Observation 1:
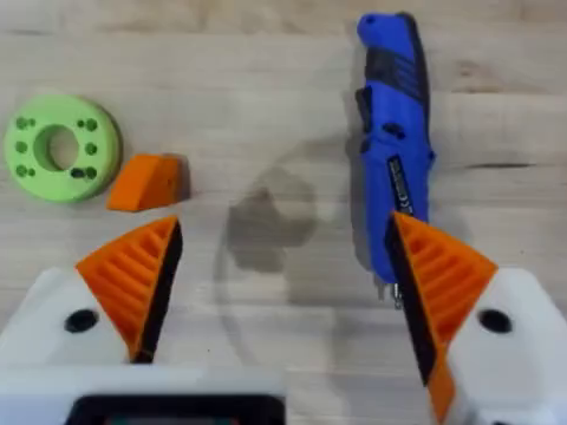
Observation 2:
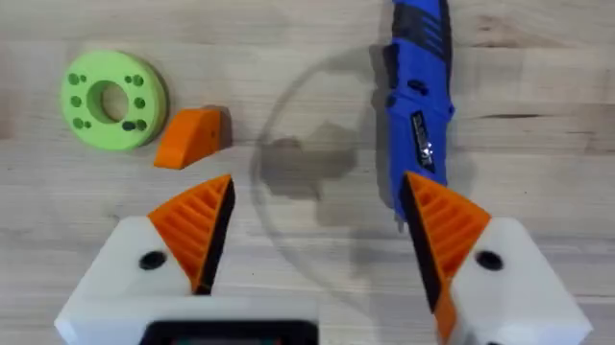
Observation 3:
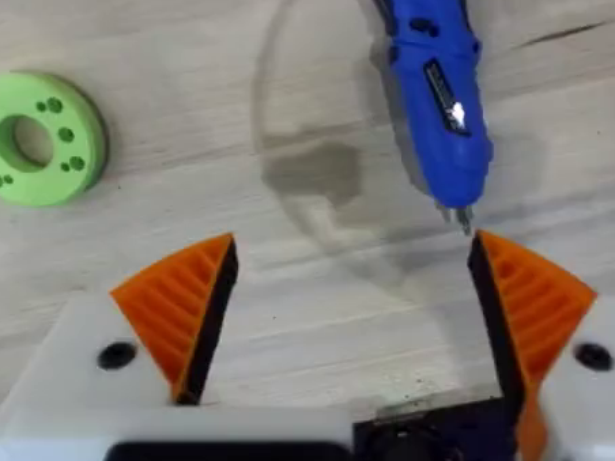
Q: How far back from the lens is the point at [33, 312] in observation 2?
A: The point at [33, 312] in observation 2 appears at a camera distance of 377 mm.
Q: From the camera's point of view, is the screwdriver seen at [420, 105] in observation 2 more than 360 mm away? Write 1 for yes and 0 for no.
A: 0
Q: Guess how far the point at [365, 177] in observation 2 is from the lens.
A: The point at [365, 177] in observation 2 is at a depth of 331 mm.
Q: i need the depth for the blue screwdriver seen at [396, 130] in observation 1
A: The camera's distance to the blue screwdriver seen at [396, 130] in observation 1 comes out to 314 mm.
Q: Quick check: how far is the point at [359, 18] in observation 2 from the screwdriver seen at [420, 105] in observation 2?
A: The estimated distance from the screwdriver seen at [420, 105] in observation 2 to the point at [359, 18] in observation 2 is 96 mm.
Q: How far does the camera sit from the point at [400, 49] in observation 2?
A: The depth at the point at [400, 49] in observation 2 is 277 mm.
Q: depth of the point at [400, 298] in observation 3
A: From the look of it, the point at [400, 298] in observation 3 is 383 mm from the camera.
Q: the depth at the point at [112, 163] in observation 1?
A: From the lens, the point at [112, 163] in observation 1 is about 351 mm away.
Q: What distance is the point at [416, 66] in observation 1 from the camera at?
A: The point at [416, 66] in observation 1 lies at roughly 317 mm from the camera.
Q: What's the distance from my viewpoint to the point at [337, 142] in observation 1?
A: The camera is separated from the point at [337, 142] in observation 1 by 355 mm.
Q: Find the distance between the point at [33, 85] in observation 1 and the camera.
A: The distance from the camera to the point at [33, 85] in observation 1 is 360 mm.
